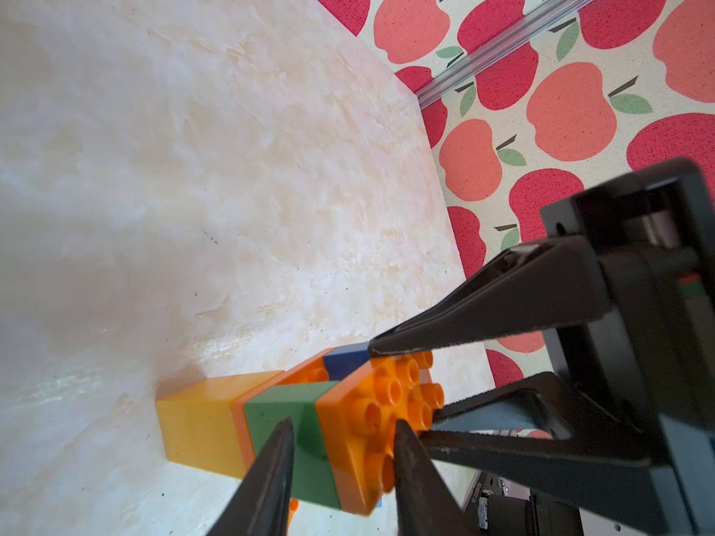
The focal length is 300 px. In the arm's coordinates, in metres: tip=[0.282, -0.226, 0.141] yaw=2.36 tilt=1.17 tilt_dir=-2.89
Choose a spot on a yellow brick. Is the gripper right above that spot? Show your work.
Yellow brick: at (198, 429)
Going straight down, the gripper lands at: (239, 428)
Error right in the image ≈ -0.004 m
Error up in the image ≈ -0.001 m
Image right, in the arm's axes = (cos(yaw), sin(yaw)) = (cos(2.36), sin(2.36)) = (-0.710, 0.704)
Image up, in the arm's axes = (-sin(yaw), cos(yaw)) = (-0.704, -0.710)
Move = error right · image right + error up · image up = -0.004 · (-0.710, 0.704) + (-0.001) · (-0.704, -0.710) = (0.004, -0.002) m
New position = tip + move = (0.282, -0.226) + (0.004, -0.002) = (0.286, -0.228) m
Distance to move = √(0.004² + (-0.002)²) = 0.004 m
Lined up (within 0.02 m)? 0.004 < 0.02, so yes
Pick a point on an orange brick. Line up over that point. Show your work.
Orange brick: at (382, 393)
Going straight down, the gripper lands at: (239, 428)
Error right in the image ≈ 0.011 m
Error up in the image ≈ 0.011 m
Image right, in the arm's axes = (cos(yaw), sin(yaw)) = (cos(2.36), sin(2.36)) = (-0.710, 0.704)
Image up, in the arm's axes = (-sin(yaw), cos(yaw)) = (-0.704, -0.710)
Move = error right · image right + error up · image up = 0.011 · (-0.710, 0.704) + 0.011 · (-0.704, -0.710) = (-0.016, 0.000) m
New position = tip + move = (0.282, -0.226) + (-0.016, 0.000) = (0.266, -0.226) m
Distance to move = √((-0.016)² + 0.000²) = 0.016 m
Lined up before the move (within 0.02 m)? 0.016 < 0.02, so yes
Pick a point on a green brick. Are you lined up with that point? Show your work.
Green brick: at (287, 400)
Going straight down, the gripper lands at: (239, 428)
Error right in the image ≈ -0.008 m, after correcting for the viewing angle (in raw pixels, the point is right of the landing spot)
Error up in the image ≈ 0.009 m
Image right, in the arm's axes = (cos(yaw), sin(yaw)) = (cos(2.36), sin(2.36)) = (-0.710, 0.704)
Image up, in the arm's axes = (-sin(yaw), cos(yaw)) = (-0.704, -0.710)
Move = error right · image right + error up · image up = -0.008 · (-0.710, 0.704) + 0.009 · (-0.704, -0.710) = (-0.001, -0.012) m
New position = tip + move = (0.282, -0.226) + (-0.001, -0.012) = (0.281, -0.238) m
Distance to move = √((-0.001)² + (-0.012)²) = 0.012 m
Lined up (within 0.02 m)? 0.012 < 0.02, so yes
